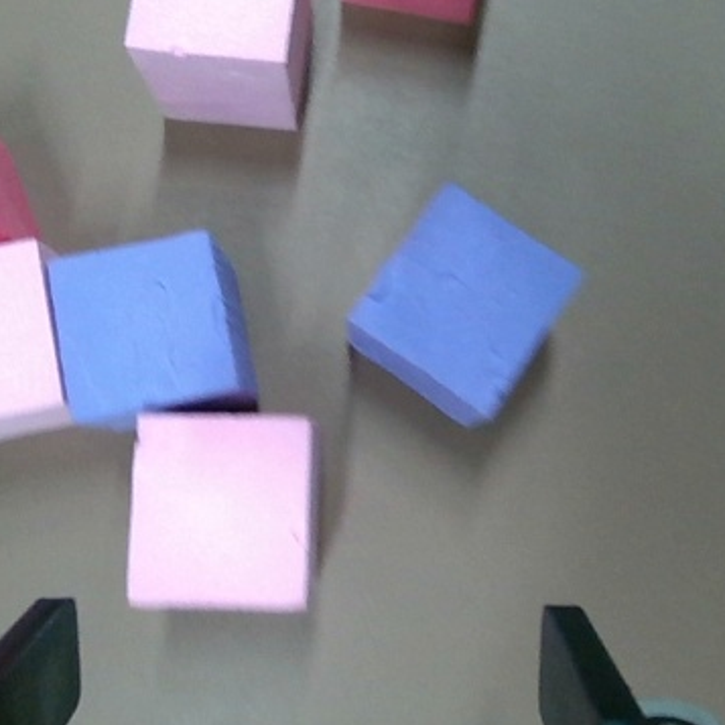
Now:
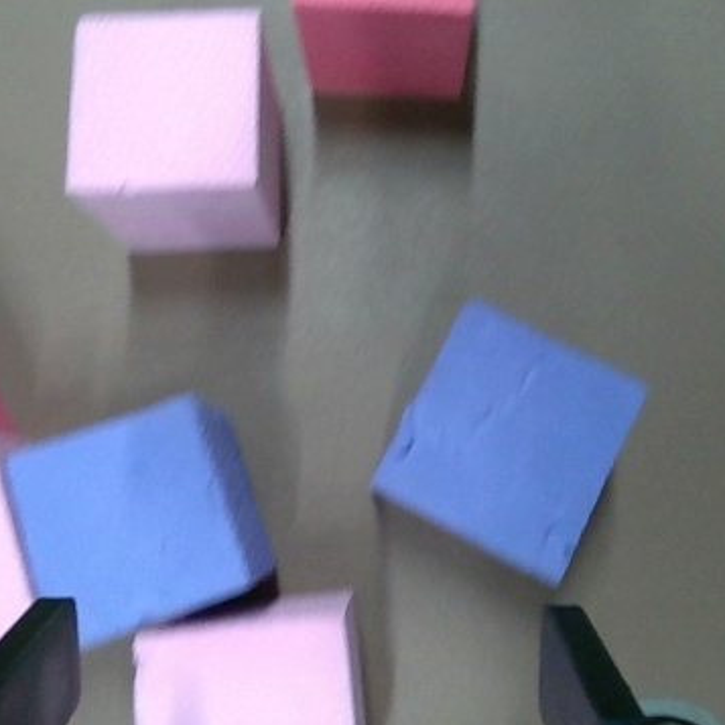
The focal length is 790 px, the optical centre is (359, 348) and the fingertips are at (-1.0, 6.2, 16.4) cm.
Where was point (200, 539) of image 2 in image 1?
[200, 345]
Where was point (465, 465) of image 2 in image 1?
[426, 313]
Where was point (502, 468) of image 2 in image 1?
[456, 319]
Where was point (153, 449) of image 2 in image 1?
[170, 269]
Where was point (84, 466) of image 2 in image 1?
[111, 275]
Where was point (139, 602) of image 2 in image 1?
[145, 388]
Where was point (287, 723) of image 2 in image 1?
[254, 498]
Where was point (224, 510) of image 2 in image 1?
[223, 327]
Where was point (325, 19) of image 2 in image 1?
out of view
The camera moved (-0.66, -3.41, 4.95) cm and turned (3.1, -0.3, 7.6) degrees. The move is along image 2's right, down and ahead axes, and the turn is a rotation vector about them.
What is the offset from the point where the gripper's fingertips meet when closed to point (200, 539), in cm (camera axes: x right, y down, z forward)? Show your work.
In image 1: (200, 345)
Lens distortion: small
Corrected for the turn = (200, 345) rotated by (-3.1, 0.3, -7.6) degrees = (208, 408)
Parallax in y = 408 − 539 = -131 px
Pixels from centre = 408 − 348 = 60 px
Depth = (focal length × move down − pixels from centre × move ahead) / parallax = (790 × (-3.41) − 60 × 4.95) / (-131) = (-2693.9 − 297) / (-131) = -2990.9 / (-131) = 22.8 cm
Right of the camera = (x − centre x) × depth / focal length = (200 − 359) × 22.8 / 790 = -4.6 cm
Down from the camera = (y − centre y) × depth / focal length = (539 − 348) × 22.8 / 790 = 5.5 cm
From the fingertips = (right, down, depth) − fingertips = (-4.6, 5.5, 22.8) − (-1.0, 6.2, 16.4) = (-3.6, -0.7, 6.4) cm
Between the fingers? no
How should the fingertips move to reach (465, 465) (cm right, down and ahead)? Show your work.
In image 1: (426, 313)
Lens distortion: small
Corrected for the turn = (426, 313) rotated by (-3.1, 0.3, -7.6) degrees = (428, 347)
Parallax in y = 347 − 465 = -118 px
Pixels from centre = 347 − 348 = -1 px
Depth = (focal length × move down − pixels from centre × move ahead) / parallax = (790 × (-3.41) − (-1) × 4.95) / (-118) = (-2693.9 − (-4.95)) / (-118) = -2688.95 / (-118) = 22.8 cm
Right of the camera = (x − centre x) × depth / focal length = (465 − 359) × 22.8 / 790 = 3.1 cm
Down from the camera = (y − centre y) × depth / focal length = (465 − 348) × 22.8 / 790 = 3.4 cm
From the fingertips = (right, down, depth) − fingertips = (3.1, 3.4, 22.8) − (-1.0, 6.2, 16.4) = (4.1, -2.8, 6.4) cm
Between the fingers? no
